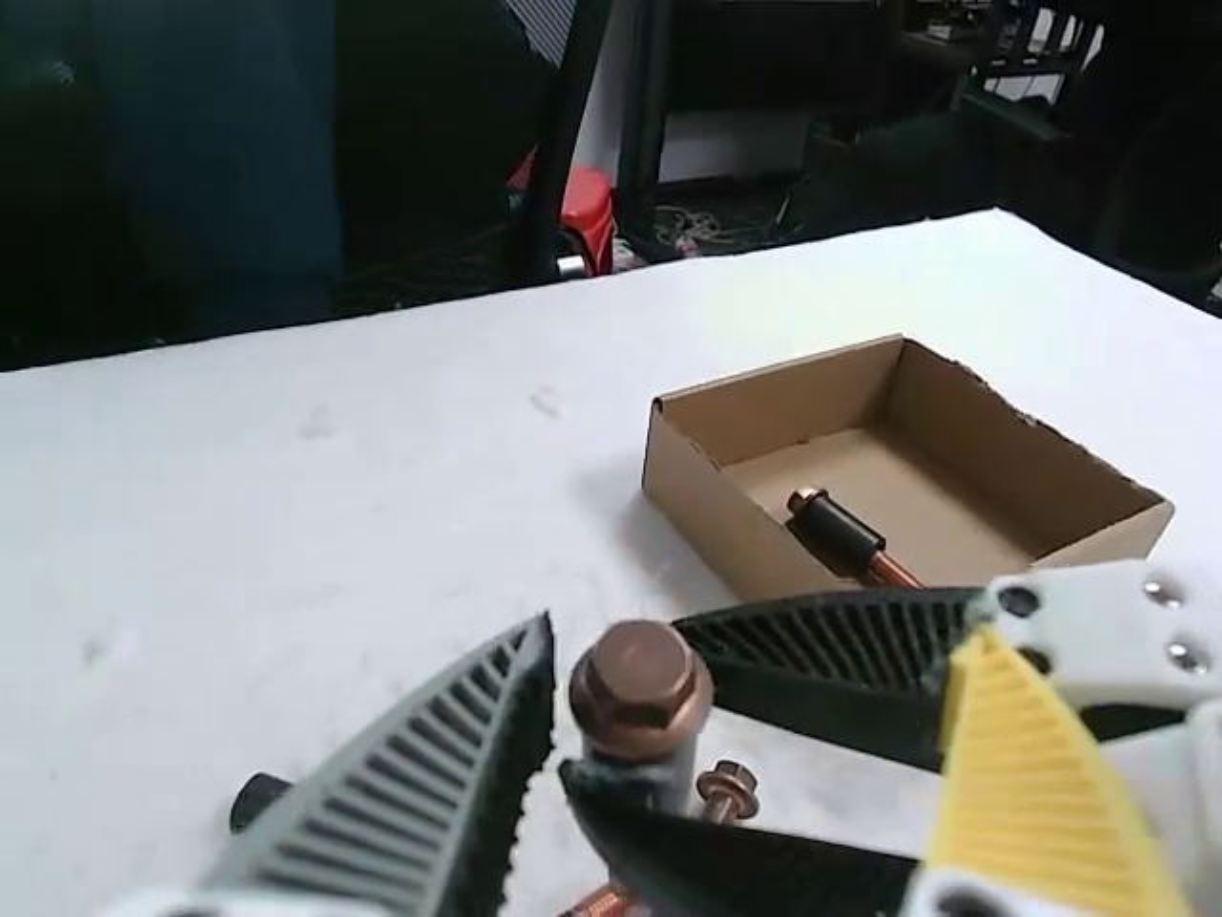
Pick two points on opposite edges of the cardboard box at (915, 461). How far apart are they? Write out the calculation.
Physical span: about 18.7 cm
Edge pixels: (643, 480), (1083, 450)
Apparent span = sqrt((1083 - 643)^2 + (480 - 450)^2) = 441 px
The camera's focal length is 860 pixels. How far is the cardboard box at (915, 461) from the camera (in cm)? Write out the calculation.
Depth = focal length * physical span / apparent span = 860 * 18.7 / 441 = 36.5 cm
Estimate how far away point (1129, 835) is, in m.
0.082
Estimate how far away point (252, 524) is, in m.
0.355
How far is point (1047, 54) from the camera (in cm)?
147.9
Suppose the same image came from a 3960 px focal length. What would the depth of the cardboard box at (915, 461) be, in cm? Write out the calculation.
Depth = focal length * physical span / apparent span = 3960 * 18.7 / 441 = 167.9 cm
